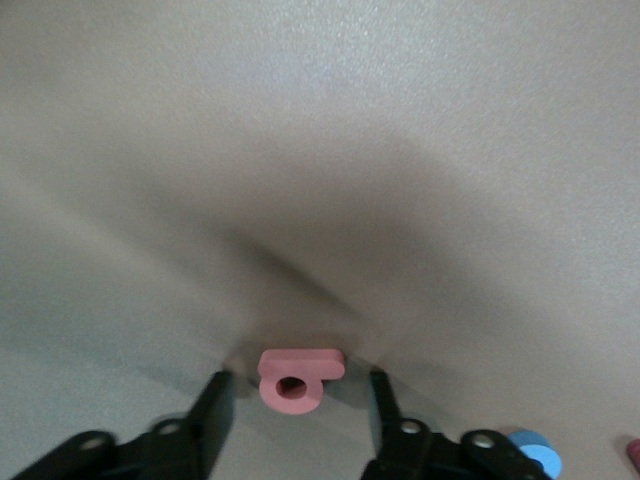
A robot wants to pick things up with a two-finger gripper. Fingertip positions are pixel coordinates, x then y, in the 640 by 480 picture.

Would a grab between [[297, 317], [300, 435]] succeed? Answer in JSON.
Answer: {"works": true}

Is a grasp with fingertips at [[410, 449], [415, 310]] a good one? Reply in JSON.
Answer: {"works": false, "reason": "misses"}

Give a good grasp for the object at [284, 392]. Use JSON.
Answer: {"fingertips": [[301, 326], [304, 428]]}

